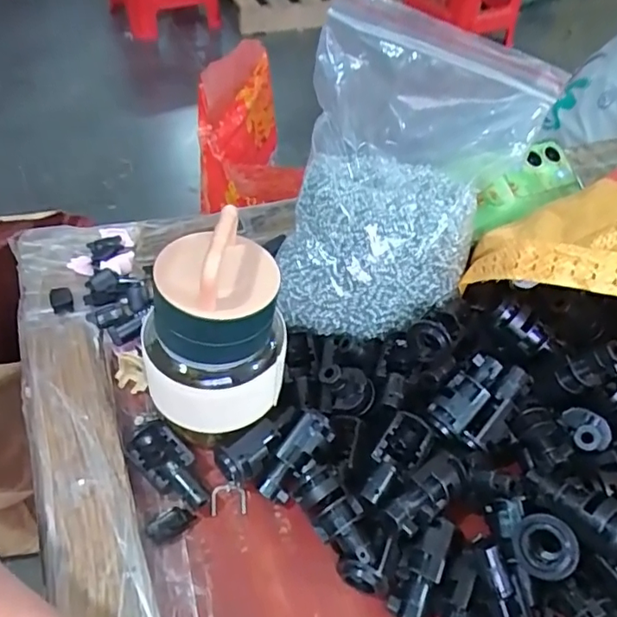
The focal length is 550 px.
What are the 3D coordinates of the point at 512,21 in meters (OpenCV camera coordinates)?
(0.780, -1.099, 2.097)

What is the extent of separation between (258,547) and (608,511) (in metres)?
0.171

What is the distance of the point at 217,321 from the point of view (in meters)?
0.247

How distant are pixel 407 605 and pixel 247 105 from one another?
57.3 centimetres

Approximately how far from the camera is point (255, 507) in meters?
0.303

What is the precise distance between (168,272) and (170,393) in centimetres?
6.4

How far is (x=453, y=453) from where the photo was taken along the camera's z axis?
30.2cm

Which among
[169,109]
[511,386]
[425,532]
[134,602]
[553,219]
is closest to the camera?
[134,602]

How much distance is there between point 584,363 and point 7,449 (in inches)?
23.08

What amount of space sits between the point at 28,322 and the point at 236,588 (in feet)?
0.677

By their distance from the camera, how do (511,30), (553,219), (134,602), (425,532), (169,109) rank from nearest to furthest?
(134,602), (425,532), (553,219), (169,109), (511,30)

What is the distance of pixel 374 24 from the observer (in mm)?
299

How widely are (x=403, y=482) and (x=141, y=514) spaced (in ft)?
0.460

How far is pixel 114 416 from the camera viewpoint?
0.318 metres

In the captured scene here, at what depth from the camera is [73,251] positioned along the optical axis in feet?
1.282

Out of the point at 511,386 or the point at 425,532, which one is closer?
the point at 425,532

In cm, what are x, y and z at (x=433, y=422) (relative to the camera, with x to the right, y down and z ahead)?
(6.9, 6.3, 30.7)

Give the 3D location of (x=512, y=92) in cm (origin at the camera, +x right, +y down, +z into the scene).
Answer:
(13.3, -14.1, 35.7)

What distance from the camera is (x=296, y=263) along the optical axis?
0.341 metres

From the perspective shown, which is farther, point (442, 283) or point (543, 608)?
point (442, 283)

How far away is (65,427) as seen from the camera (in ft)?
1.003

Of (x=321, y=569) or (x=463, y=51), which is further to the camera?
(x=463, y=51)

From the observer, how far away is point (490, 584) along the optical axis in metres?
0.257
